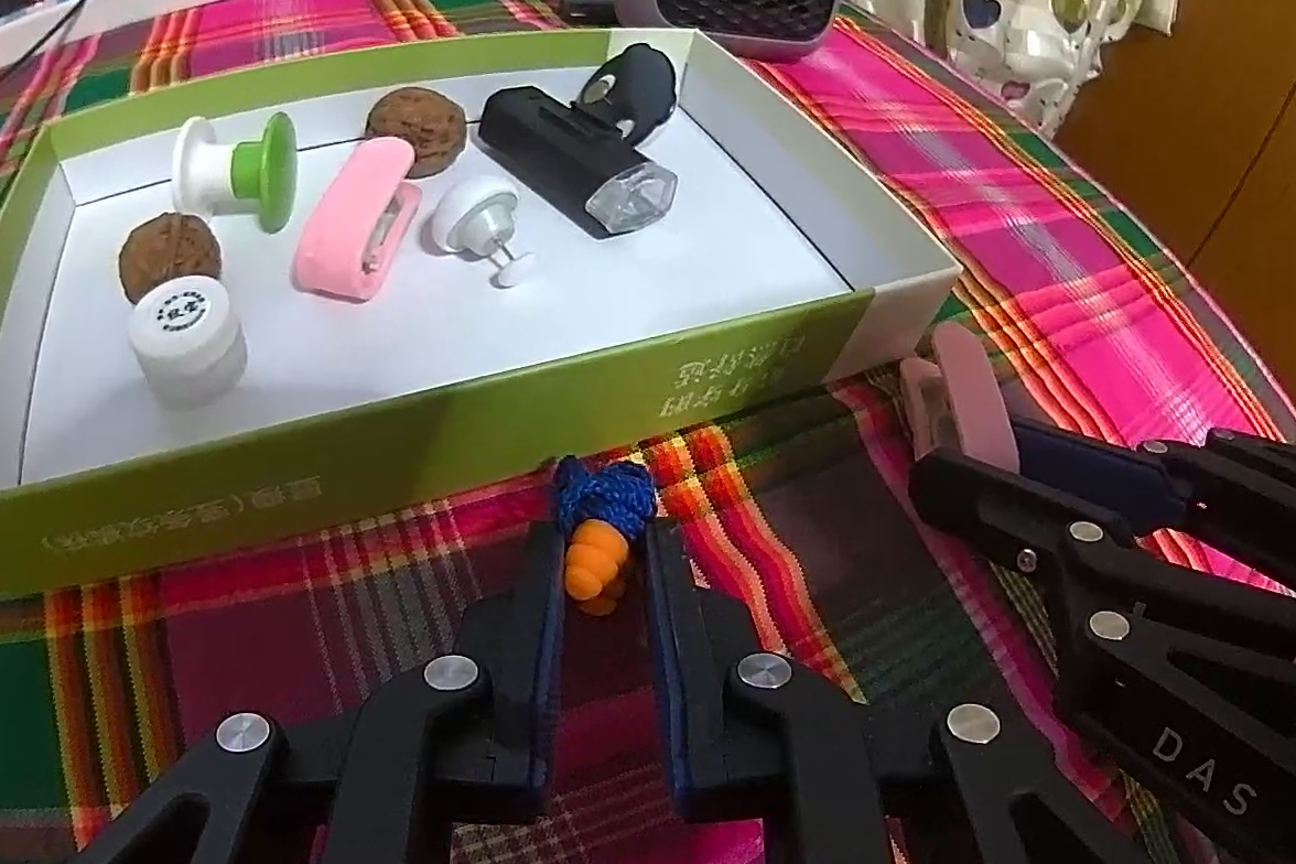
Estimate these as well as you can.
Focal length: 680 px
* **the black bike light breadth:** 1.2 inches
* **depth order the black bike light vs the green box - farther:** the black bike light
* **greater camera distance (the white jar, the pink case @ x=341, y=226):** the pink case
